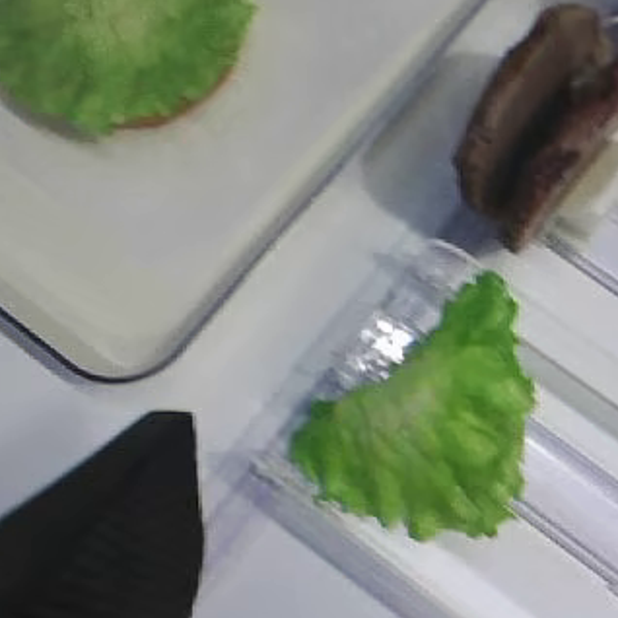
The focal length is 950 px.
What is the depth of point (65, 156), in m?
0.414
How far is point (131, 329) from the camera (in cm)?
39.6
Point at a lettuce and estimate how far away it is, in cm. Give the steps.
Location: (416, 449)
Endpoints: (394, 368), (511, 516)
Apparent size = sqrt((511 - 394)^2 + (516 - 368)^2) = 189 px
Real size: about 6.7 cm
Depth = focal length * real size / apparent size = 950 * 6.7 / 189 = 33.7 cm
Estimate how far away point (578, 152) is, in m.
0.336
